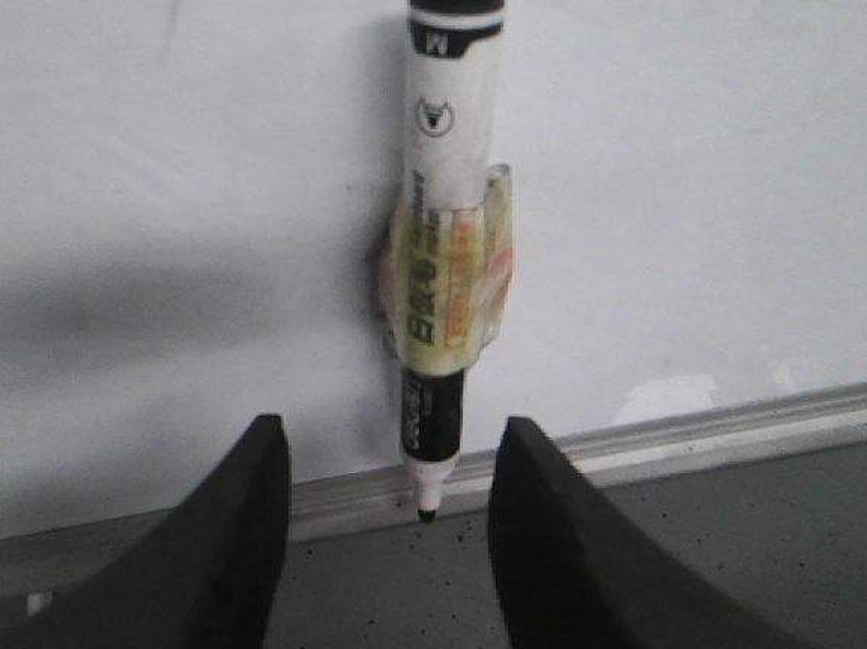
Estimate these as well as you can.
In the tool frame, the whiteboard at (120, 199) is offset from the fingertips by 2 inches left, 1 inch up and 2 inches forward.
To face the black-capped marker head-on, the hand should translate 0 inches right and 1 inch up.
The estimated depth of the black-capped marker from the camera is 5 inches.
